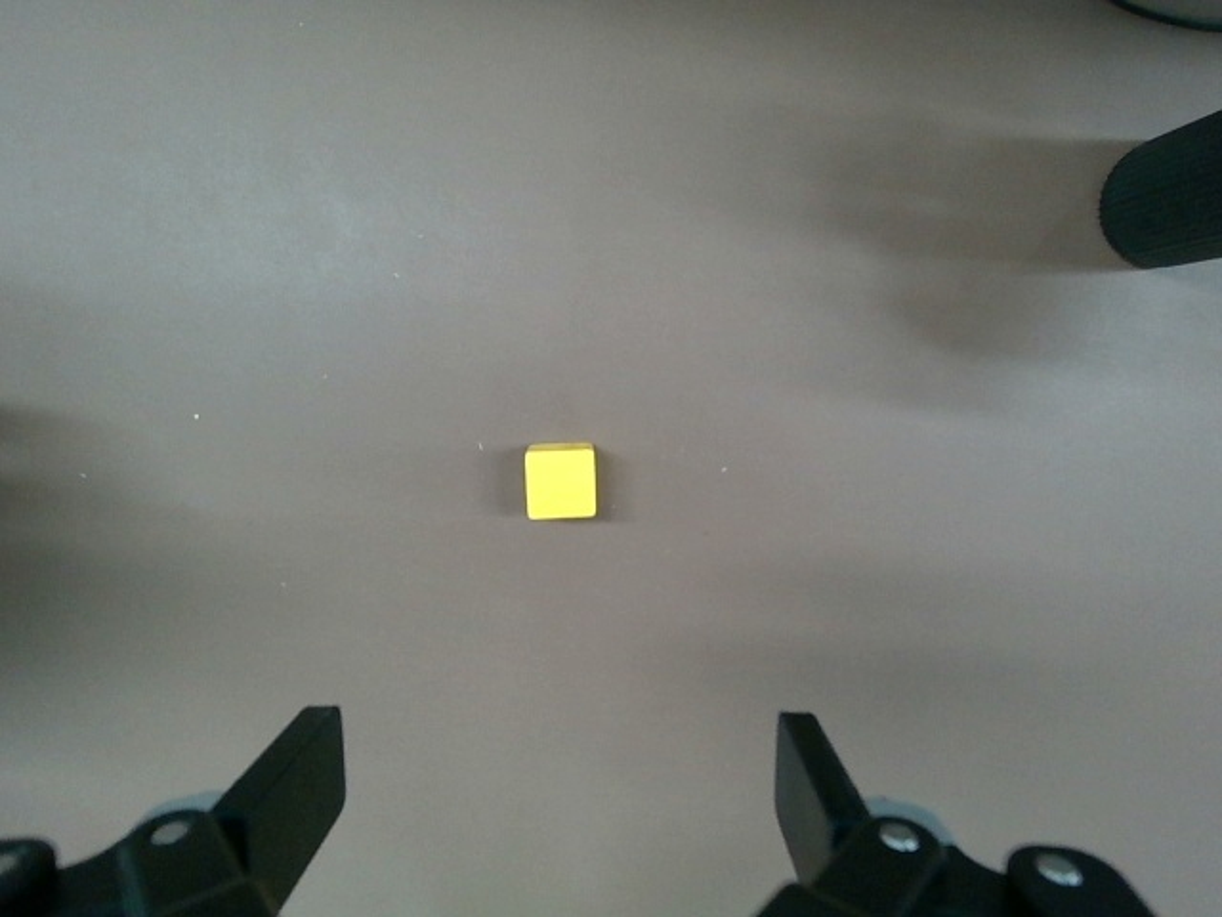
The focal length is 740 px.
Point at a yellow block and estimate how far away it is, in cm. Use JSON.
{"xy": [558, 484], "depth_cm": 53.2}
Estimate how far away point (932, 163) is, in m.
0.550
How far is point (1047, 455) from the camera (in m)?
0.585
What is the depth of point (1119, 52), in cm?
54.1
